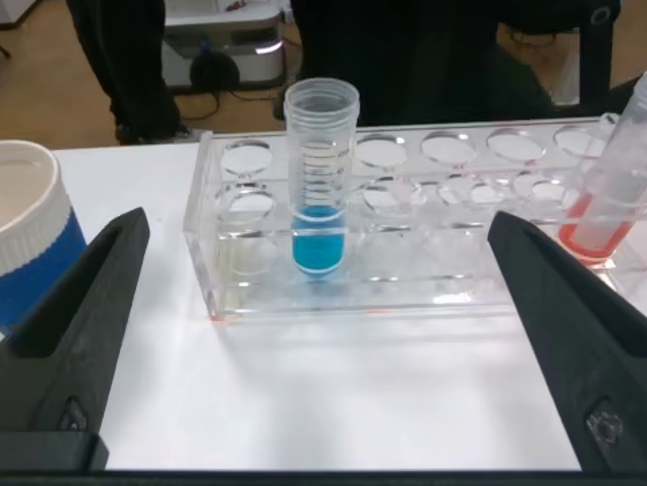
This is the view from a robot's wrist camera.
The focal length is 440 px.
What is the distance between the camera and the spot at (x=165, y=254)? 27.4 cm
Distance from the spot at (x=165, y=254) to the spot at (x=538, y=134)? 23.3 cm
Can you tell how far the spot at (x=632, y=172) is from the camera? 20.7 cm
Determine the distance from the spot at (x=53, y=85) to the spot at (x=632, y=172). 221.5 cm
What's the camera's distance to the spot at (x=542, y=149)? 24.4 cm
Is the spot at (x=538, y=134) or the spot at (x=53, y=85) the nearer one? the spot at (x=538, y=134)
